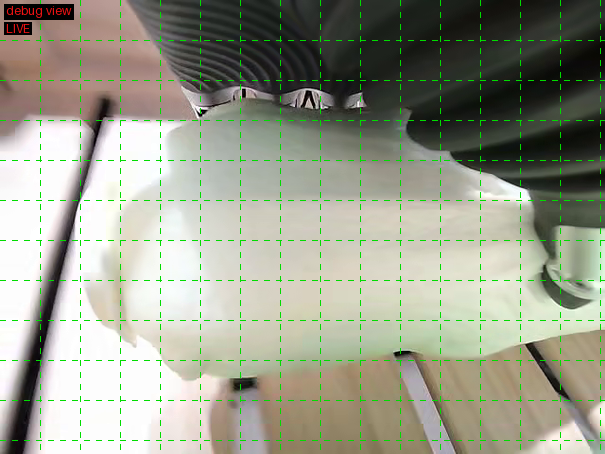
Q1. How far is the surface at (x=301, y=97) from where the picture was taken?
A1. 85 millimetres.

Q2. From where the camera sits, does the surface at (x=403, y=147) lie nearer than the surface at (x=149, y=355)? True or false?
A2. True.

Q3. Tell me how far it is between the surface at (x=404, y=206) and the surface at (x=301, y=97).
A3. 44 millimetres.

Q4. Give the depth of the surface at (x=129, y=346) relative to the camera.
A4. 133 millimetres.

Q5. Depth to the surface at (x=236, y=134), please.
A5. 87 millimetres.

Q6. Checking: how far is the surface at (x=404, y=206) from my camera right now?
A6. 87 millimetres.

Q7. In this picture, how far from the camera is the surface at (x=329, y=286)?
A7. 85 millimetres.

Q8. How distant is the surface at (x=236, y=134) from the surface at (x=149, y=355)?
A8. 106 millimetres.

